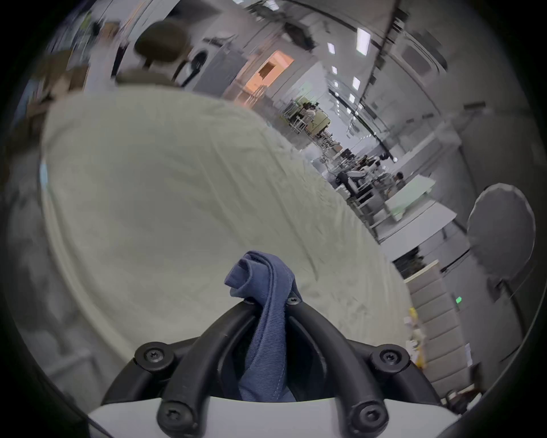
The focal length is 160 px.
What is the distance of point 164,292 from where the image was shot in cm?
15.4

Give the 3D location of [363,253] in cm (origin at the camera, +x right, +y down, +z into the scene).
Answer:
(42.2, 15.7, 67.6)

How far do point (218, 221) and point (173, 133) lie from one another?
26.4 centimetres

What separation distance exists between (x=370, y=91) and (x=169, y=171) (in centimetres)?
852.3

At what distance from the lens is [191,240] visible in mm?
218

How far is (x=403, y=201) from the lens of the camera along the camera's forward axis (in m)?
3.266

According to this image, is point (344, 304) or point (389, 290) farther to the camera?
point (389, 290)

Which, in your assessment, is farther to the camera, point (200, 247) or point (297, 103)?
point (297, 103)

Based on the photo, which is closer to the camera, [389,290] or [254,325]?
[254,325]

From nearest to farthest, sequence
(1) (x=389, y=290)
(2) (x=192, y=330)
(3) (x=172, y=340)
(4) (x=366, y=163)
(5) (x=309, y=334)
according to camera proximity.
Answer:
(5) (x=309, y=334) < (3) (x=172, y=340) < (2) (x=192, y=330) < (1) (x=389, y=290) < (4) (x=366, y=163)

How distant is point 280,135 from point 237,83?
6.542 m

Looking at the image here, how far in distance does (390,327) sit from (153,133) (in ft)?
3.318

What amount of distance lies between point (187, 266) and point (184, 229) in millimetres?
57

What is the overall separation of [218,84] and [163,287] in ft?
8.566

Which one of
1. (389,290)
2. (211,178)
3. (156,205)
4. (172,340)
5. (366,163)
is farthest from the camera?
(366,163)

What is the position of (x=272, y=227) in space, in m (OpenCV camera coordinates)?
(-0.003, 0.016, 0.356)

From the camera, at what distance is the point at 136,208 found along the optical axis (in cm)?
18.1

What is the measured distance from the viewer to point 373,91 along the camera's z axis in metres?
4.798

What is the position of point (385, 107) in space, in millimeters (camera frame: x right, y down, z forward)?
(4992, -5034, 4989)

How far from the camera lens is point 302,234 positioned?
415 mm

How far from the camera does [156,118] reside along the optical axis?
0.299 metres

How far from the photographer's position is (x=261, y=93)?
17.224ft

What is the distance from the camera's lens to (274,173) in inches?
20.74
